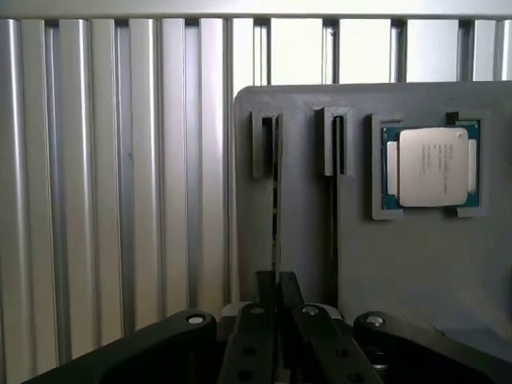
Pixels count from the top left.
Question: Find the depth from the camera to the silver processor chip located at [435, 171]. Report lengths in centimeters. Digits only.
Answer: 19.4

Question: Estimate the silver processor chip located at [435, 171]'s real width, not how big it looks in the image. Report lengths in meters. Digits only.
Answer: 0.037

